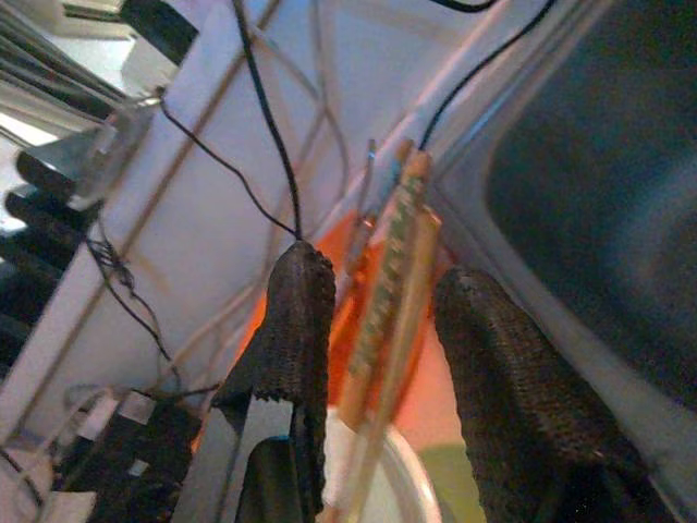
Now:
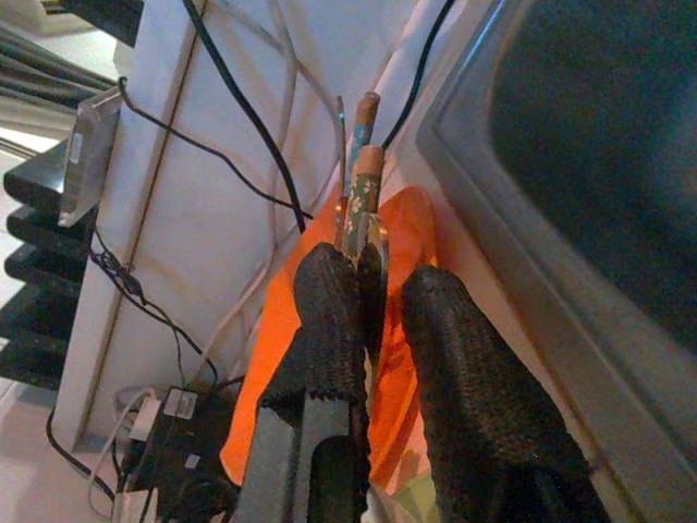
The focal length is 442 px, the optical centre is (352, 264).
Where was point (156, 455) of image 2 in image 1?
[101, 457]
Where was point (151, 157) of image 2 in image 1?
[171, 162]
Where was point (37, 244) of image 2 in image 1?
[30, 225]
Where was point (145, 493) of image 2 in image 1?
[81, 495]
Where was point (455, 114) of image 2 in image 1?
[456, 176]
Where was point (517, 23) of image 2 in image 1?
[518, 112]
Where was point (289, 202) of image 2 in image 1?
[291, 226]
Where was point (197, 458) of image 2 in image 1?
[145, 465]
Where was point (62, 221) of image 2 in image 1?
[73, 204]
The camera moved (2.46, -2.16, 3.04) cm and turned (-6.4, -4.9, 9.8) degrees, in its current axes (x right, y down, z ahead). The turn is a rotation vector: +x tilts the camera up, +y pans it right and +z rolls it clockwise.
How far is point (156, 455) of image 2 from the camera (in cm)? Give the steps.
Match in image 1: (101, 457)
Lens distortion: small
Without the rotation = (101, 457) rotated by (6.4, 4.9, -9.8) degrees = (187, 428)
Shift in x = 187 - 156 = 31 px
Pixels from centre = 187 - 352 = -165 px
Depth = (focal length * move right - pixels from centre * move ahead) / shift = (442 * 2.46 - (-165) * 3.04) / 31 = (1087.32 - (-501.6)) / 31 = 1588.92 / 31 = 51.3 cm
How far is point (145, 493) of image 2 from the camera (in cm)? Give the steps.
Match in image 1: (81, 495)
Lens distortion: small
Without the rotation = (81, 495) rotated by (6.4, 4.9, -9.8) degrees = (177, 462)
Shift in x = 177 - 145 = 32 px
Pixels from centre = 177 - 352 = -175 px
Depth = (focal length * move right - pixels from centre * move ahead) / shift = (442 * 2.46 - (-175) * 3.04) / 32 = (1087.32 - (-532)) / 32 = 1619.32 / 32 = 50.6 cm
